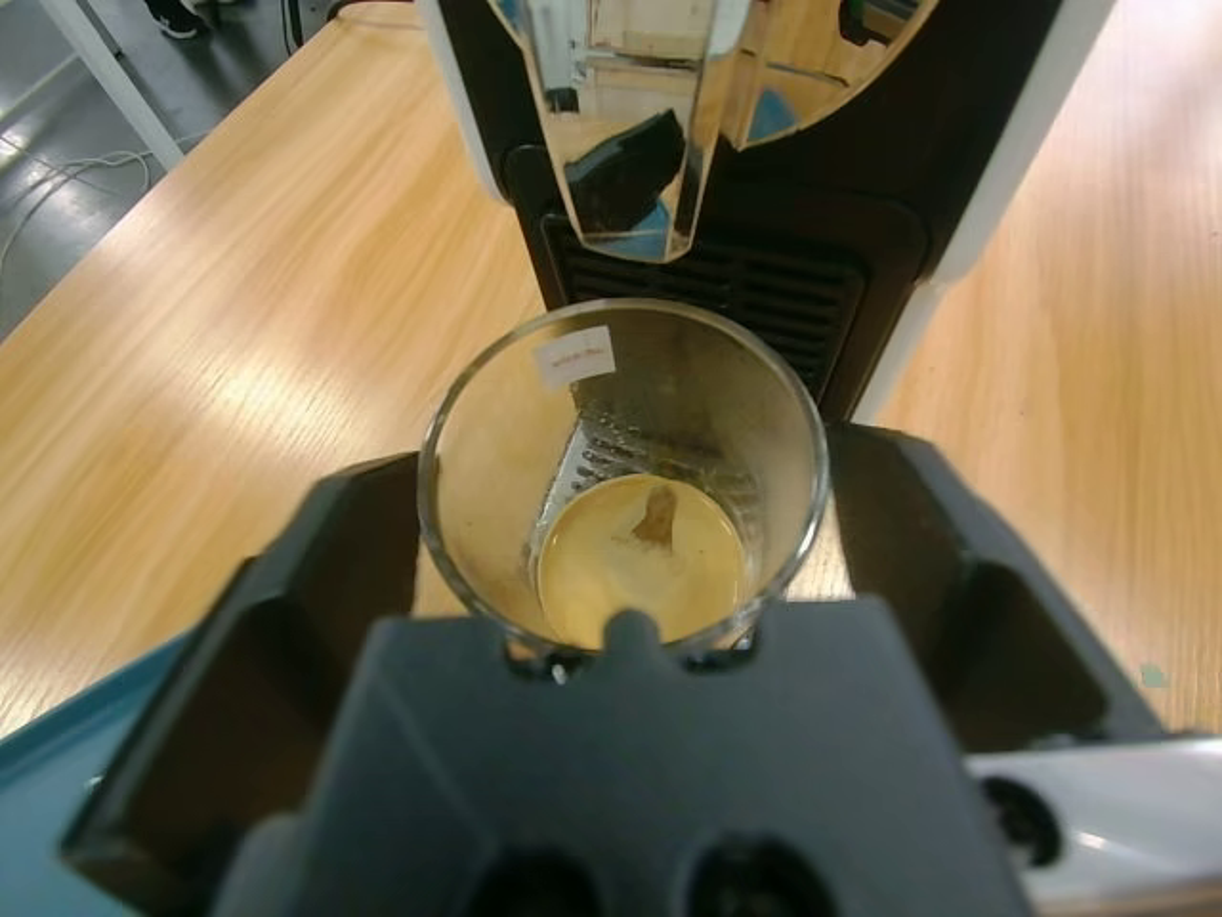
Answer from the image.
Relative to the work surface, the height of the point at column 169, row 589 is 0.0 centimetres.
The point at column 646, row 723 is 14.2 centimetres above the work surface.
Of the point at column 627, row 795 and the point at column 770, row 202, the point at column 770, row 202 is lower.
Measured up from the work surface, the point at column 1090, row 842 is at 14.0 centimetres.
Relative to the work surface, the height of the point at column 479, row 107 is 13.4 centimetres.
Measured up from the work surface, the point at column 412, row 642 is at 13.8 centimetres.
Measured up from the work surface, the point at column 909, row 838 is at 14.5 centimetres.
